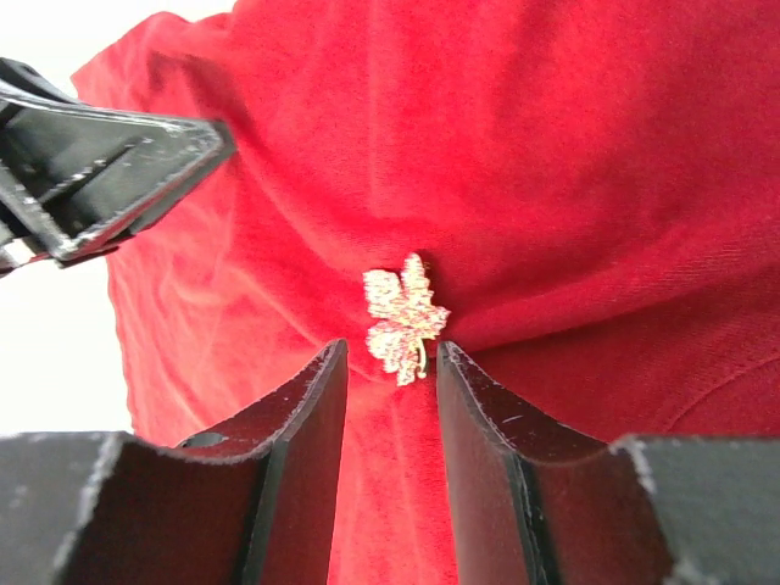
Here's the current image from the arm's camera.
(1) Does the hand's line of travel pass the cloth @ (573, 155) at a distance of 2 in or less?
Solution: no
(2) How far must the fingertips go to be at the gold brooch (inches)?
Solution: I'd put it at 0.7 in.
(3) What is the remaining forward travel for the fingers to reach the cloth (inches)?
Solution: The cloth is 0.5 in ahead.
